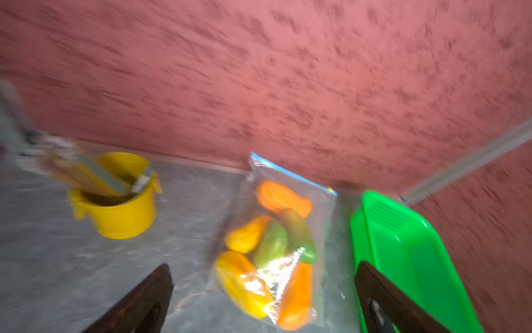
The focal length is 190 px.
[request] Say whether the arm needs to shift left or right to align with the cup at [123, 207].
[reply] Left
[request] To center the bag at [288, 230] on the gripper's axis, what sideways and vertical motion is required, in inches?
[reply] Right 2.0 in, then down 7.9 in
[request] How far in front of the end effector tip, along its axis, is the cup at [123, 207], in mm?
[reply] Around 150 mm
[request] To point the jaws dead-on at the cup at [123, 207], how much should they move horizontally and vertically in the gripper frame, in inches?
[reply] Left 7.9 in, then down 3.3 in
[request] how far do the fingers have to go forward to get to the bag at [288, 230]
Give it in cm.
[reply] Around 22.6 cm
